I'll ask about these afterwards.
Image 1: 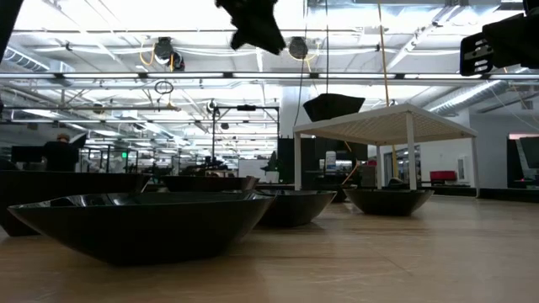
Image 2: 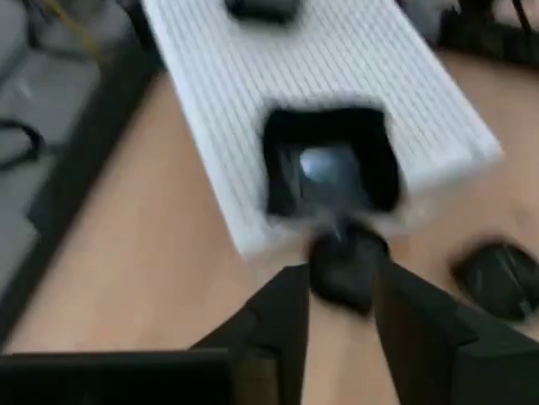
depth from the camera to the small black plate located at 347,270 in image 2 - 34.0 centimeters
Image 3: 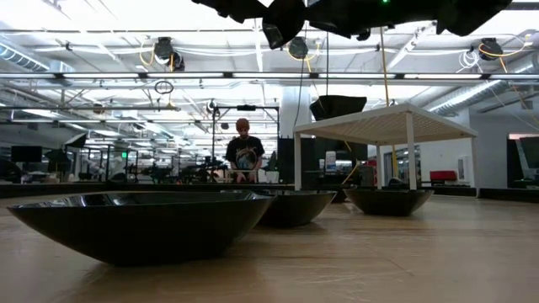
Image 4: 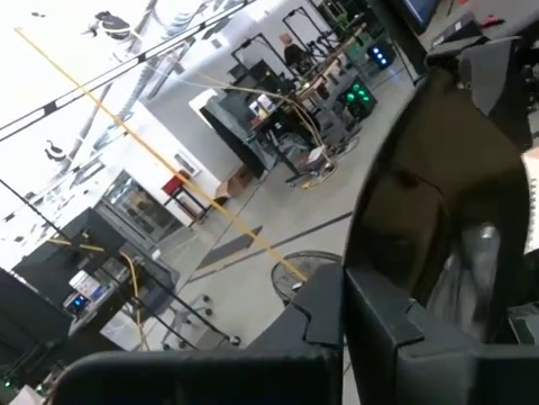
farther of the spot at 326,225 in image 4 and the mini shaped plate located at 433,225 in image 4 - The spot at 326,225 in image 4
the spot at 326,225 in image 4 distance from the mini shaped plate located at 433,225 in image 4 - 313.6 centimeters
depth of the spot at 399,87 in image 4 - 461.6 centimeters
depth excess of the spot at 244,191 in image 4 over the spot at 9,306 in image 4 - 339.3 centimeters
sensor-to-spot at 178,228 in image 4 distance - 549.5 centimeters
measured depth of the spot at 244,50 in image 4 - 476.3 centimeters
